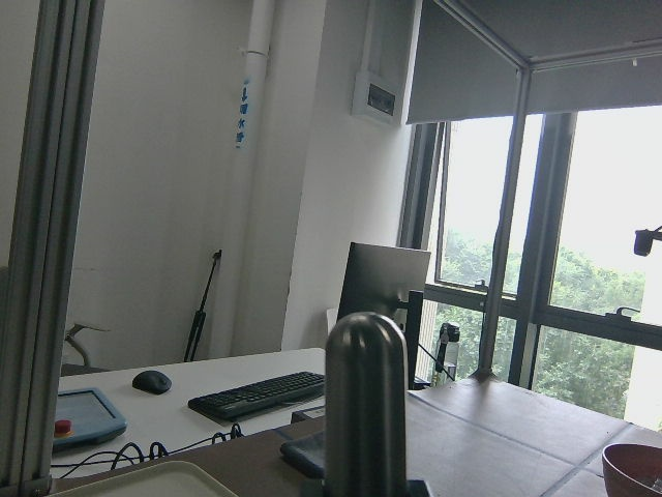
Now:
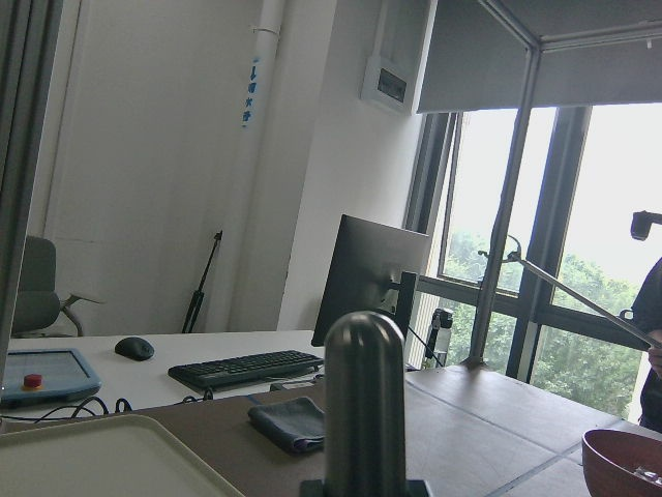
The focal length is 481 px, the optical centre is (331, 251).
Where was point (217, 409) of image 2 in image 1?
[250, 447]
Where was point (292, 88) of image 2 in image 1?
[283, 107]
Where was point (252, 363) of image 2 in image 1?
[269, 390]
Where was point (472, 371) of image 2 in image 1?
[482, 383]
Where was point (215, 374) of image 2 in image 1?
[235, 404]
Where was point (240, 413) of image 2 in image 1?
[272, 449]
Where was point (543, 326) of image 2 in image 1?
[542, 327]
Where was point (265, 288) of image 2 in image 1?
[267, 306]
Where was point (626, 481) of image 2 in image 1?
[645, 495]
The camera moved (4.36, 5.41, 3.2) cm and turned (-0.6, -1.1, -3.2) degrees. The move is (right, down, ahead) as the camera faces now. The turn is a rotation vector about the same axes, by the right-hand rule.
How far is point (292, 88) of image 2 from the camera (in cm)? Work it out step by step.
Same point in image 1: (283, 107)
Lens distortion: small
With the camera's turn undone = (283, 107) rotated by (0.6, 1.1, 3.2) degrees = (300, 100)
Disparity in y = 100 - 88 = 12 px
Pixels from centre = 100 - 251 = -151 px
Depth = (focal length × move down - pixels from centre × move ahead) / disparity = (481 × 5.41 - (-151) × 3.2) / 12 = (2602.21 - (-483.2)) / 12 = 3085.41 / 12 = 257.1 cm
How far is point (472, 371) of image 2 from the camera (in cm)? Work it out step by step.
Same point in image 1: (482, 383)
Lens distortion: small
With the camera's turn undone = (482, 383) rotated by (0.6, 1.1, 3.2) degrees = (484, 387)
Disparity in y = 387 - 371 = 16 px
Pixels from centre = 387 - 251 = 136 px
Depth = (focal length × move down - pixels from centre × move ahead) / disparity = (481 × 5.41 - 136 × 3.2) / 16 = (2602.21 - 435.2) / 16 = 2167.01 / 16 = 135.4 cm
